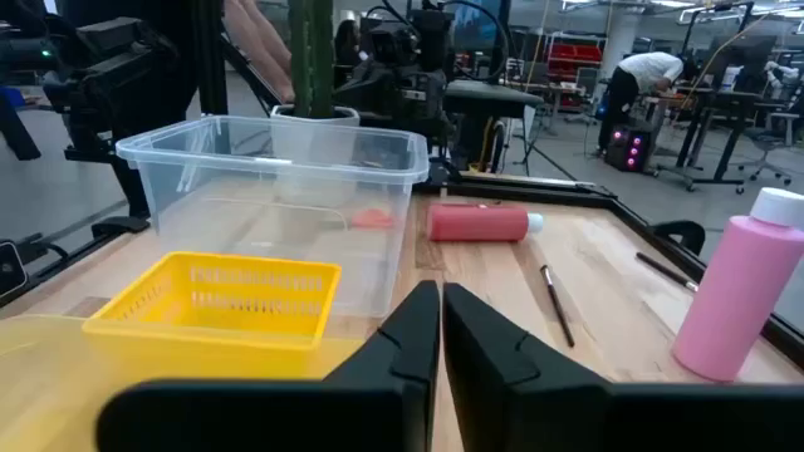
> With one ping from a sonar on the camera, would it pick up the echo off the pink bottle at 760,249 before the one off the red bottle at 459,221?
yes
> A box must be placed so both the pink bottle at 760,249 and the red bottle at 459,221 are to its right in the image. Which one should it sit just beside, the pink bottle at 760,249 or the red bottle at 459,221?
the red bottle
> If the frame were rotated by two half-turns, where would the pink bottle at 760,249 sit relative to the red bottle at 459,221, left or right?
right
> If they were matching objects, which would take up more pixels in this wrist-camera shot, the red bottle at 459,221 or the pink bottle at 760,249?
the pink bottle
